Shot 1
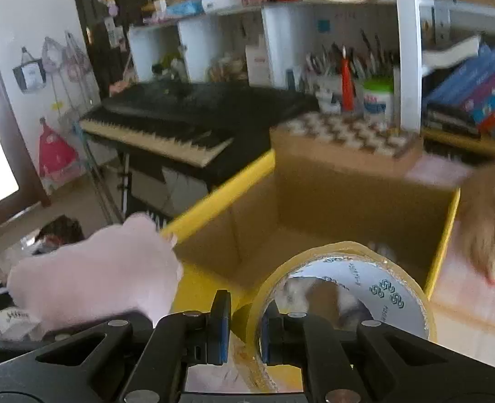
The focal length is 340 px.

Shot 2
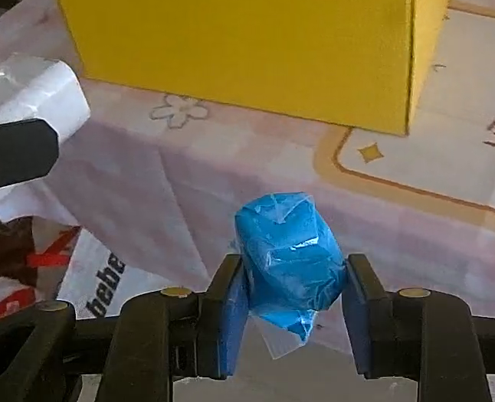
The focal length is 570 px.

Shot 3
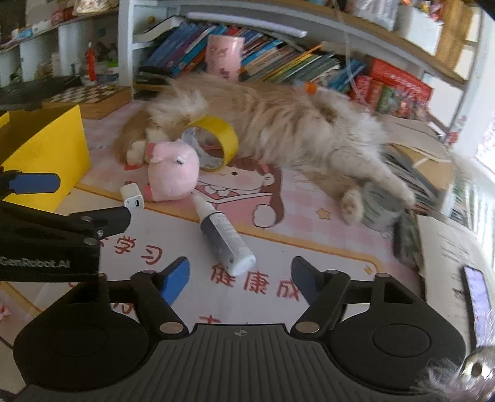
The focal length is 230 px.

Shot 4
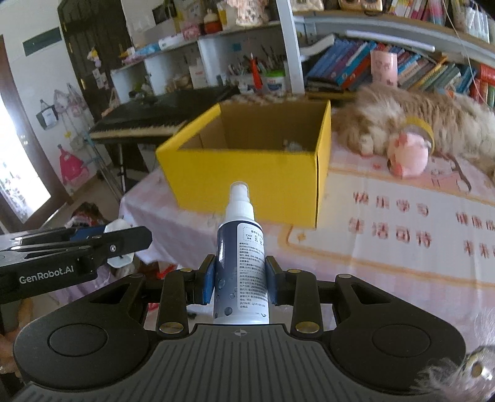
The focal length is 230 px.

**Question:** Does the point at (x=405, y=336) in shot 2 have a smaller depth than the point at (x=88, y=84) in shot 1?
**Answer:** Yes

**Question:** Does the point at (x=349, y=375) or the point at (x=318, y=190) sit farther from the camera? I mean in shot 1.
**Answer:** point at (x=318, y=190)

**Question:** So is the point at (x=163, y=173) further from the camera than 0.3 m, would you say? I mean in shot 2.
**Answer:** Yes

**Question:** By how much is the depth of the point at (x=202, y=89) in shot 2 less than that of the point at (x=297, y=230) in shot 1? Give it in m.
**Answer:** 0.112

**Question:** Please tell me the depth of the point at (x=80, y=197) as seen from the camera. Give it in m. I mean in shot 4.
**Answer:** 2.150

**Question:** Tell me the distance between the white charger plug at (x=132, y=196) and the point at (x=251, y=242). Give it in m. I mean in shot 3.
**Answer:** 0.162

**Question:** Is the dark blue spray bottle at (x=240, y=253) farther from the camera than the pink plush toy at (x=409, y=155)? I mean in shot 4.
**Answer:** No

